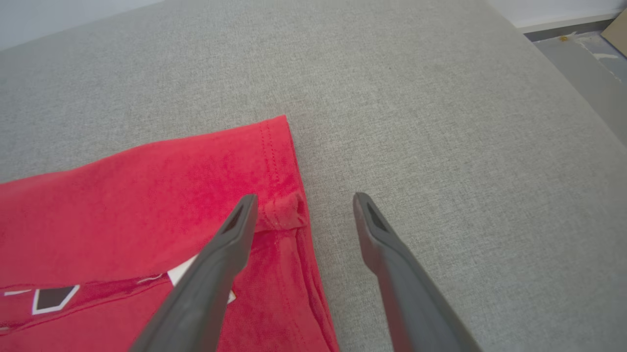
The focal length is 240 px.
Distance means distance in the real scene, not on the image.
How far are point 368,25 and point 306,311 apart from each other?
9.73 inches

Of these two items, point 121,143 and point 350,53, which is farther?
point 350,53

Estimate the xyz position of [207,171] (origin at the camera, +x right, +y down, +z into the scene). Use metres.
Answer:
(-0.068, -0.015, 0.152)

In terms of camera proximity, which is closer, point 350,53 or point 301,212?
point 301,212

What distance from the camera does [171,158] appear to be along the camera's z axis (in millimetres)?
156

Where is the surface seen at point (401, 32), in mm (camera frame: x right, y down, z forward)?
(79, -150, 218)

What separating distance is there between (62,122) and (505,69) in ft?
1.223

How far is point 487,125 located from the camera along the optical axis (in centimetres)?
17.5

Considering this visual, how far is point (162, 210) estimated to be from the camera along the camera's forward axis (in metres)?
0.148

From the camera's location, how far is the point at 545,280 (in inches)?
5.43

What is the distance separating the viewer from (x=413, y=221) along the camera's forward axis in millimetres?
149

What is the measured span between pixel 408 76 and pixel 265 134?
127 millimetres

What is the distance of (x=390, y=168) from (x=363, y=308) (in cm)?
8.9

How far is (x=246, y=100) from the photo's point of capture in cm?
18.5

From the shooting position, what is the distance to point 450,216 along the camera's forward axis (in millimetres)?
150

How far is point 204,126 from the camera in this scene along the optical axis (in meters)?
0.176

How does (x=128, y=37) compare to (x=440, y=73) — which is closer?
(x=440, y=73)
